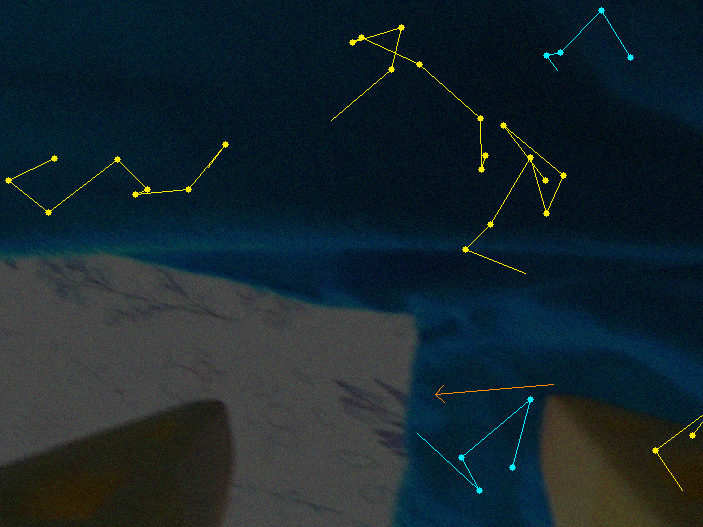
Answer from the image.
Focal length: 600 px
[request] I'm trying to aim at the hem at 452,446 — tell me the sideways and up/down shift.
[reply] Go 16 mm right and 39 mm down.
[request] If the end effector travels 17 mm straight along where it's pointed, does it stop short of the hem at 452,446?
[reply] Yes.
